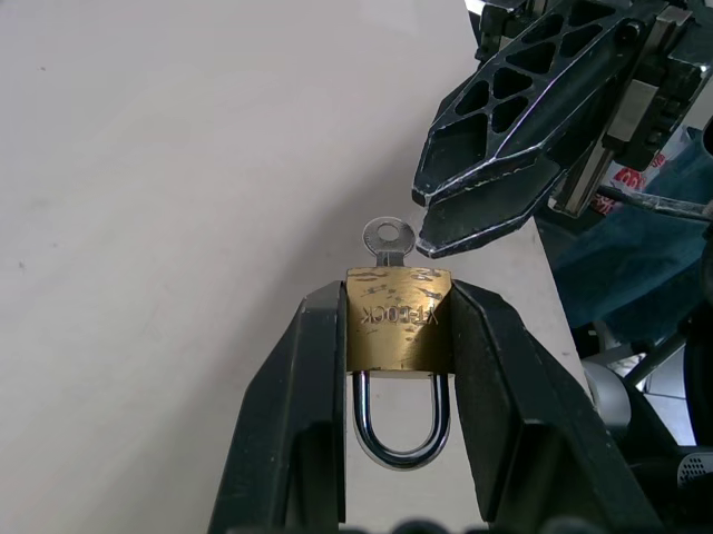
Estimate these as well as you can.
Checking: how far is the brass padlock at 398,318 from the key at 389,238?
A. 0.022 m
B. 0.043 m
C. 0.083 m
A
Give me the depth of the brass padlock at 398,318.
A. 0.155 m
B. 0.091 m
B
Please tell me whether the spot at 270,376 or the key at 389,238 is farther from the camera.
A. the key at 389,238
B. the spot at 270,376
A
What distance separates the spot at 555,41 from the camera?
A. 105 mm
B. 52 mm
A
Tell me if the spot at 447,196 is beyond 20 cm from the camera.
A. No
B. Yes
A
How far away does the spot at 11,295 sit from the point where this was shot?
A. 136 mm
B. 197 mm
B
